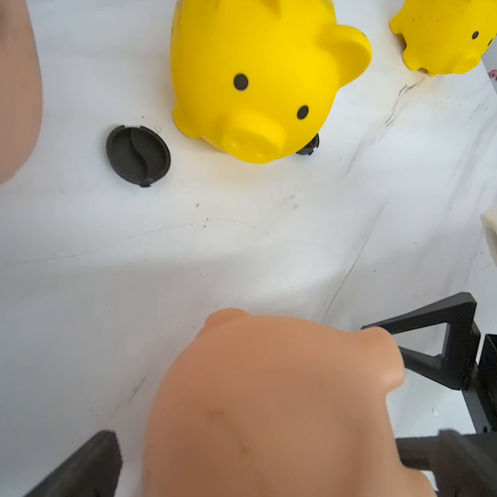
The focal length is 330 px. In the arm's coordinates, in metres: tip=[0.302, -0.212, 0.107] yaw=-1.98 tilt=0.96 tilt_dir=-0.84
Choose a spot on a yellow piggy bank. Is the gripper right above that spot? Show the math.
Yellow piggy bank: at (264, 53)
Where the gripper would land: (184, 429)
Offset right in the image ≈ -0.003 m
Offset up in the image ≈ 0.156 m
Image right, in the arm's axes = (cos(yaw), sin(yaw)) = (cos(-1.98), sin(-1.98)) = (-0.398, -0.917)
Image up, in the arm's axes = (-sin(yaw), cos(yaw)) = (0.917, -0.398)
Move = offset right * image right + offset up * image up = -0.003 * (-0.398, -0.917) + 0.156 * (0.917, -0.398) = (0.144, -0.059) m
Target = tip + move = (0.302, -0.212) + (0.144, -0.059) = (0.446, -0.271) m
Length of the move = sqrt(0.144^2 + (-0.059)^2) = 0.156 m
Lined up (within 0.02 m)? 0.156 >= 0.02, so no
